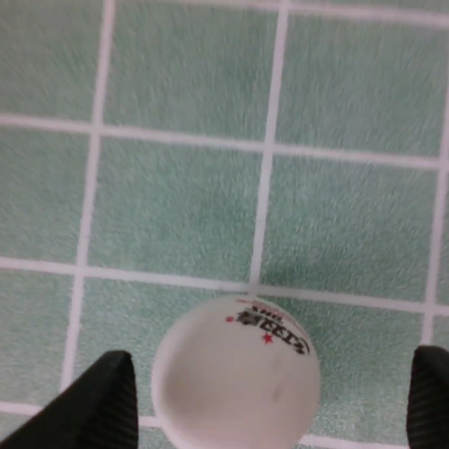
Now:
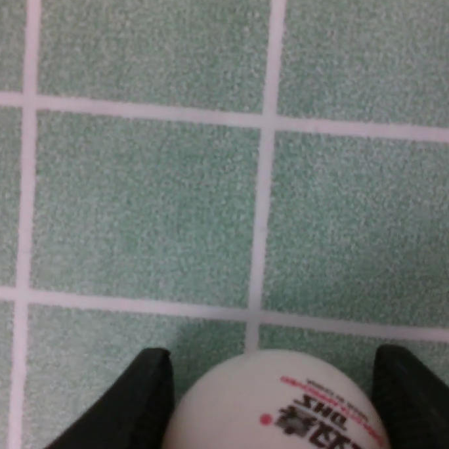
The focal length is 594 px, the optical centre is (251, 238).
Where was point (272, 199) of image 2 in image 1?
[269, 202]
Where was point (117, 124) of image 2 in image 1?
[158, 145]
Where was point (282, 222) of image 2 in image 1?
[276, 219]
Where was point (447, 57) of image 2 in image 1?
[393, 104]
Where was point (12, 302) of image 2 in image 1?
[72, 276]
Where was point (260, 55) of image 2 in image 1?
[262, 100]
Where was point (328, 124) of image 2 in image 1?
[310, 149]
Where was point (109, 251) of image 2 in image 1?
[148, 238]
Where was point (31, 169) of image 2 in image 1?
[93, 178]
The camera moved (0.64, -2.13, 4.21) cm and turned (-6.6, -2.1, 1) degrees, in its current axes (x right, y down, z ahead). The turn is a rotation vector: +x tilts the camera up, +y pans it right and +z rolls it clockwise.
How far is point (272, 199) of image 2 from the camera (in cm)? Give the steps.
Same point in image 1: (269, 202)
Lens distortion: small
Corrected for the turn = (269, 202) rotated by (6.6, 2.1, -1) degrees = (290, 132)
Disparity in y = 132 - 199 = -67 px
Pixels from centre = 132 - 238 = -106 px
Depth = (focal length × move down - pixels from centre × move ahead) / disparity = (594 × (-2.13) - (-106) × 4.21) / (-67) = (-1265.22 - (-446.26)) / (-67) = -818.96 / (-67) = 12.2 cm
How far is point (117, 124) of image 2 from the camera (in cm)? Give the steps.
Same point in image 1: (158, 145)
Lens distortion: small
Corrected for the turn = (158, 145) rotated by (6.6, 2.1, -1) degrees = (176, 75)
Disparity in x = 176 - 117 = 59 px
Pixels from centre = 176 - 251 = -75 px
Depth = (focal length × move right - pixels from centre × move ahead) / disparity = (594 × 0.64 - (-75) × 4.21) / 59 = (380.16 - (-315.75)) / 59 = 695.91 / 59 = 11.8 cm
